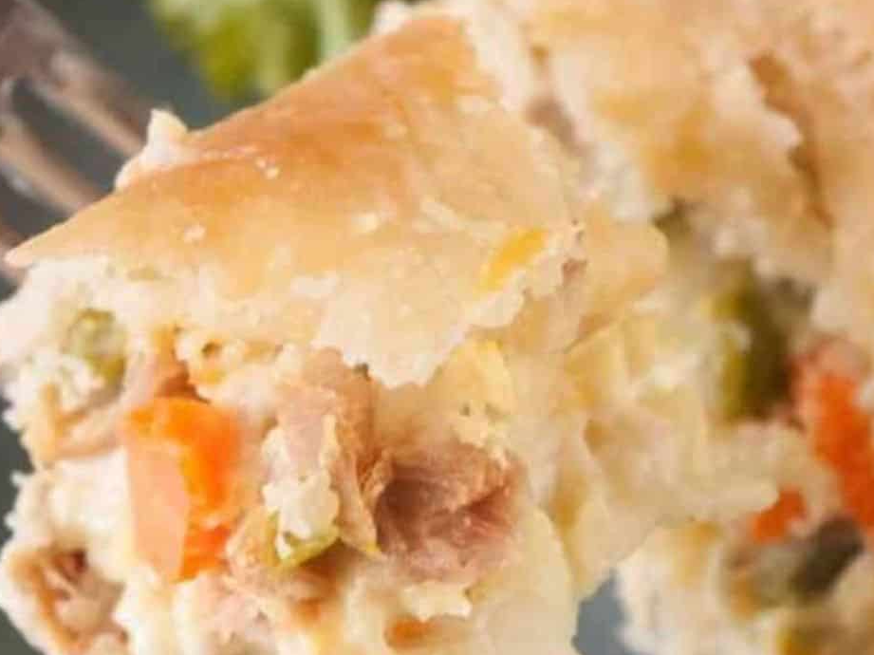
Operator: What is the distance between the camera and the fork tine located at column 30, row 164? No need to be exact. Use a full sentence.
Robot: The picture puts the fork tine located at column 30, row 164 at a depth of 27 cm.
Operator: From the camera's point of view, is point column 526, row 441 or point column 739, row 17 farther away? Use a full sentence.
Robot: Between point column 739, row 17 and point column 526, row 441, the one lying at greater depth is point column 739, row 17.
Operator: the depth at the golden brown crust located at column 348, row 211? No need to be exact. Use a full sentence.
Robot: Along the camera's viewing axis, the golden brown crust located at column 348, row 211 is 21 cm out.
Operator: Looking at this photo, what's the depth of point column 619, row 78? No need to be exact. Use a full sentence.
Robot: The camera is separated from point column 619, row 78 by 26 cm.
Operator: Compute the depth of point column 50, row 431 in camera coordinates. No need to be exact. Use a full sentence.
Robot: The distance from the camera to point column 50, row 431 comes out to 23 cm.
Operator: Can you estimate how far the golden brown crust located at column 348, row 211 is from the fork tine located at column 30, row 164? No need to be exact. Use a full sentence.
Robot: A string stretched from the fork tine located at column 30, row 164 to the golden brown crust located at column 348, row 211 would measure 7 cm.
